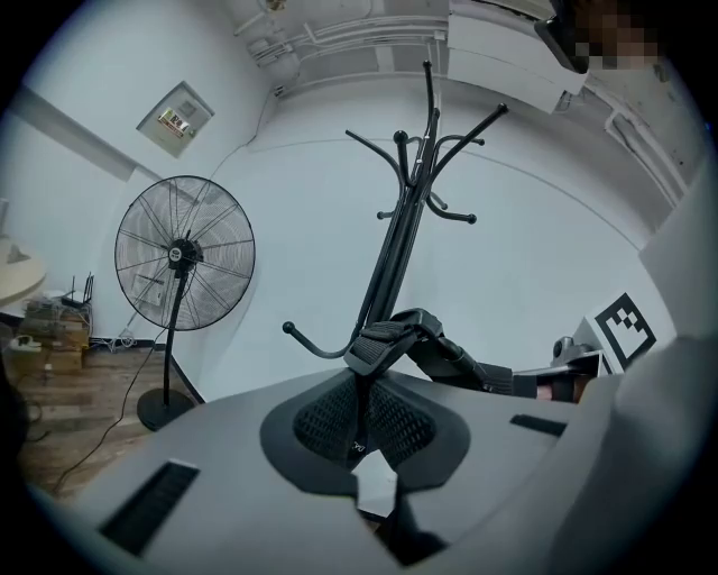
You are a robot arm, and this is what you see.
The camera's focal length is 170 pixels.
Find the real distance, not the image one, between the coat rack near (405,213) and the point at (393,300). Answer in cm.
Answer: 16.4 centimetres
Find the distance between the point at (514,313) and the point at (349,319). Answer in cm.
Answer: 74.4 centimetres
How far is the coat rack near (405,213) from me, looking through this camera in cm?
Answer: 30.0 centimetres
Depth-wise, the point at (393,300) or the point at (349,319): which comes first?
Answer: the point at (393,300)
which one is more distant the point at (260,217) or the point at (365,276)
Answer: the point at (260,217)
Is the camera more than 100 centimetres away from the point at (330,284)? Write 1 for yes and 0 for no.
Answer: 0
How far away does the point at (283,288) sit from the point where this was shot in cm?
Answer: 85.3 centimetres
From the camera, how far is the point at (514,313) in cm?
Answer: 59.1 centimetres
